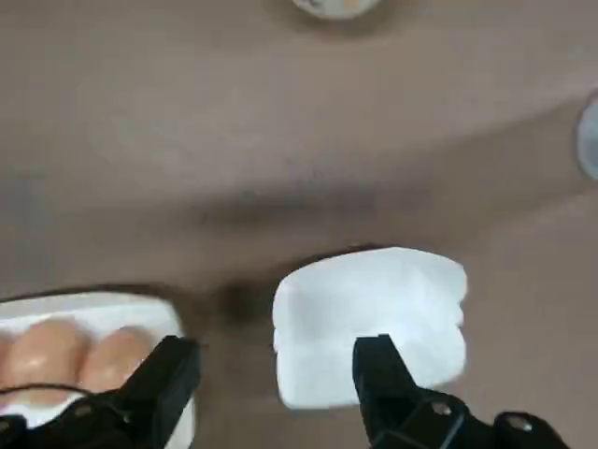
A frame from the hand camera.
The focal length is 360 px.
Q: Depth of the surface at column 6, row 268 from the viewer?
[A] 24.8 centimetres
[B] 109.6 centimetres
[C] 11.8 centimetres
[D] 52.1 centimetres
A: [A]
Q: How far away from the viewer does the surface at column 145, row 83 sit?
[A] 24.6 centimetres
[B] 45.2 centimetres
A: [A]
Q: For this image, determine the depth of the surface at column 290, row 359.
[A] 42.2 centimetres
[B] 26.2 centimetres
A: [B]
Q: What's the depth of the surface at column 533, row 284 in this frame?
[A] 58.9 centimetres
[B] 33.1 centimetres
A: [B]
